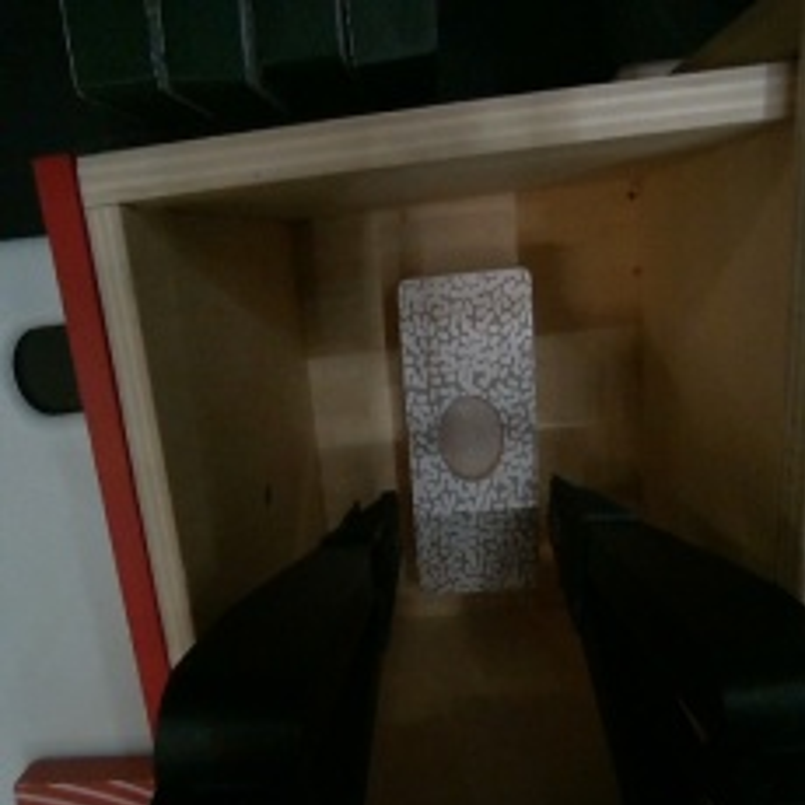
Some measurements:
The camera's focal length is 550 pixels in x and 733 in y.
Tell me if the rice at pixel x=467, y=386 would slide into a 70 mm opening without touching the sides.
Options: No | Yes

Yes

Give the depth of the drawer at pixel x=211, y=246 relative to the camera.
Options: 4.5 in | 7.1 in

4.5 in

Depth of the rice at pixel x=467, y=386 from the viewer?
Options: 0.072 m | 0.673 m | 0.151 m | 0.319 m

0.151 m

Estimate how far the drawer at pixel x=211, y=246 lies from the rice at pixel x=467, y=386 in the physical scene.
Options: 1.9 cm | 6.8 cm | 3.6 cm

6.8 cm

